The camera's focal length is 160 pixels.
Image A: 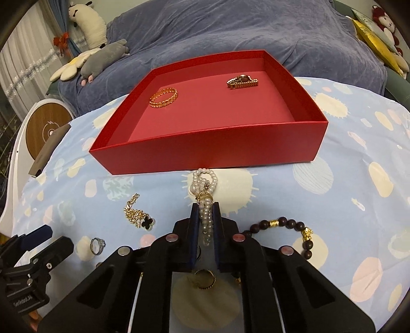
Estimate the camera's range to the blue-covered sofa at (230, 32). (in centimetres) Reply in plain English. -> Estimated at 60.7 centimeters.
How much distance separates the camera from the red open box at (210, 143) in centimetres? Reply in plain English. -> The depth is 12.4 centimeters.
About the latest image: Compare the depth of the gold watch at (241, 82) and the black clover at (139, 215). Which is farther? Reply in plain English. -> The gold watch is more distant.
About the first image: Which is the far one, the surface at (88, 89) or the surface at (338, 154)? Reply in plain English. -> The surface at (88, 89), it's more distant.
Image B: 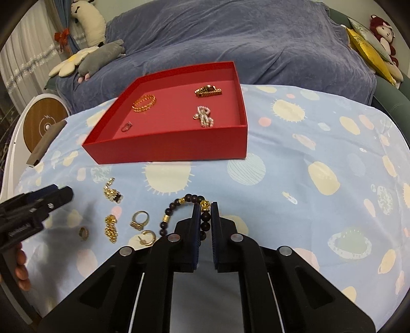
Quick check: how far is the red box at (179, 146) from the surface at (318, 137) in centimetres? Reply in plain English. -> Around 20.4 centimeters, point to point.
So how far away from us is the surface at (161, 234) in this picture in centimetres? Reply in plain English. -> The surface at (161, 234) sits about 14.6 centimeters away.
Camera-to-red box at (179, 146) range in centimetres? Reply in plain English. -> Looks like 17.7 centimeters.
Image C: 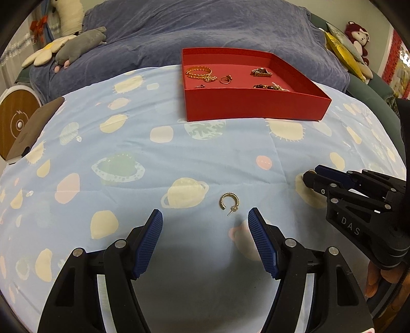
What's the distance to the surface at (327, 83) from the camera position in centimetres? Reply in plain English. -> About 69.0 centimeters from the camera.
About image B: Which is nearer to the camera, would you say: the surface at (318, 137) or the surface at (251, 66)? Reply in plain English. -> Pretty sure it's the surface at (318, 137).
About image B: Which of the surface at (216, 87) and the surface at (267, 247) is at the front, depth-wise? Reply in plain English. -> The closer one is the surface at (267, 247).
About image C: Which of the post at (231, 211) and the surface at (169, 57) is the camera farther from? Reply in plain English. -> the surface at (169, 57)
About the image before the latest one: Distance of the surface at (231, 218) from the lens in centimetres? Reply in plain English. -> Approximately 15.0 centimeters.
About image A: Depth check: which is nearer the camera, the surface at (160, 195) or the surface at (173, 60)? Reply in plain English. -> The surface at (160, 195).
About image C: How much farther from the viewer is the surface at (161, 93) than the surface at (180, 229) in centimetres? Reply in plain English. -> The surface at (161, 93) is farther by 11.8 centimeters.
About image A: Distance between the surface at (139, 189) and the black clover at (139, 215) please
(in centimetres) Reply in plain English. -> It's about 3.0 centimeters.
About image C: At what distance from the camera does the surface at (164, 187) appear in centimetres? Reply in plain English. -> Close to 15.0 centimeters.
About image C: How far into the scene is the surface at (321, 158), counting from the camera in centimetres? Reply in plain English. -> Depth: 18.2 centimeters.
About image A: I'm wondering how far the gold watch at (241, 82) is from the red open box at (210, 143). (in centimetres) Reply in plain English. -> 17.1 centimeters
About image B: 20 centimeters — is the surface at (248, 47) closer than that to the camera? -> no
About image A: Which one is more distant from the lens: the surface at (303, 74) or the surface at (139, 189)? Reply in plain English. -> The surface at (303, 74) sits farther back.
